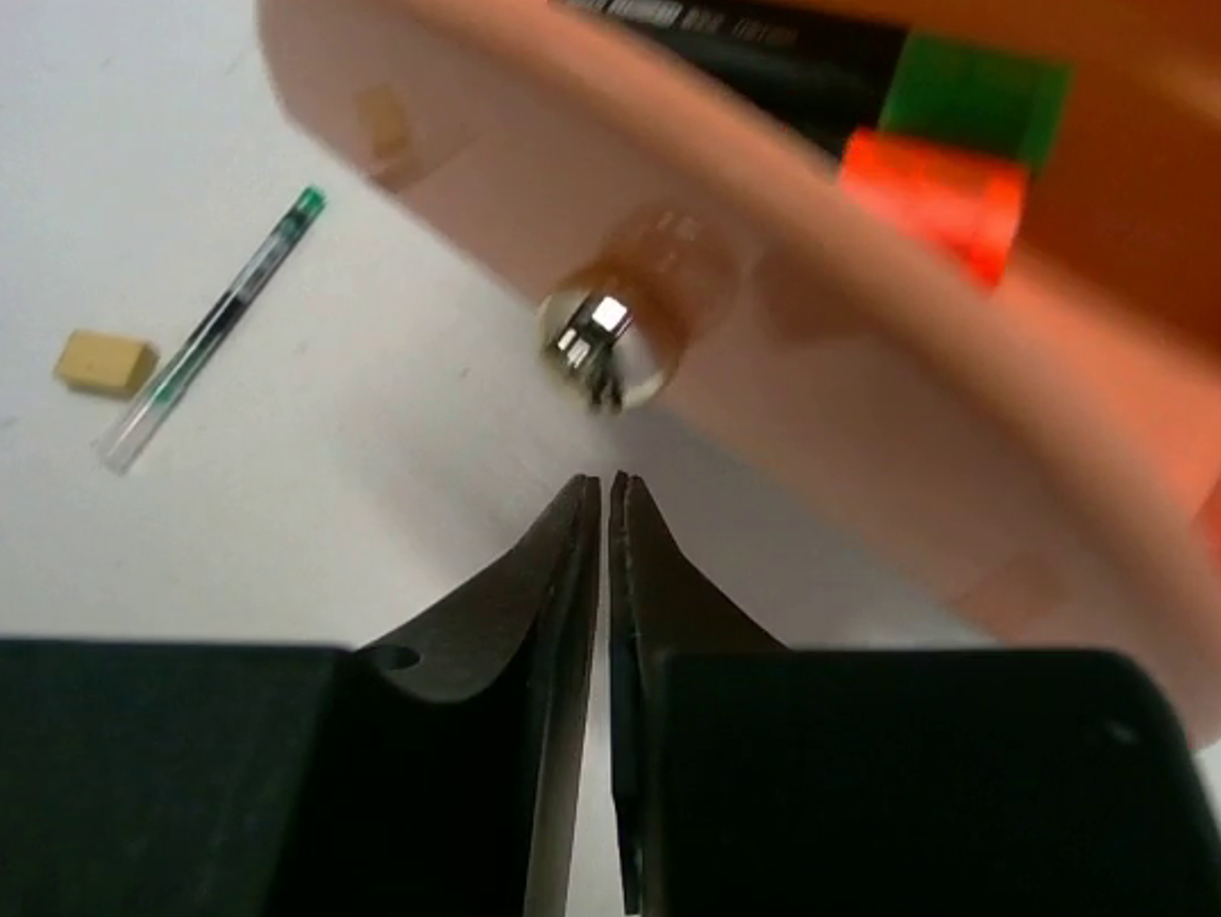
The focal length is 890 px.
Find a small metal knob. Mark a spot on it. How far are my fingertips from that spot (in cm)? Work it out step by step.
Where the fingertips would meet: at (605, 498), depth ≈ 14.9 cm
Small metal knob: at (604, 350), depth ≈ 13.1 cm
Ahead = object depth − fingertip depth = 13.1 − 14.9 = -1.8 cm
Right of the fingertips ≈ 0.1 cm
Down from the fingertips ≈ -2.4 cm
Straight-line distance = √(ahead² + right² + down²) = √((-1.8)² + 0.1² + (-2.4)²) = 3.0 cm
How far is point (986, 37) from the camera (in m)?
0.18
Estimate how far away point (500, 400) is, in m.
0.36
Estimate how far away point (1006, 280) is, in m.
0.17
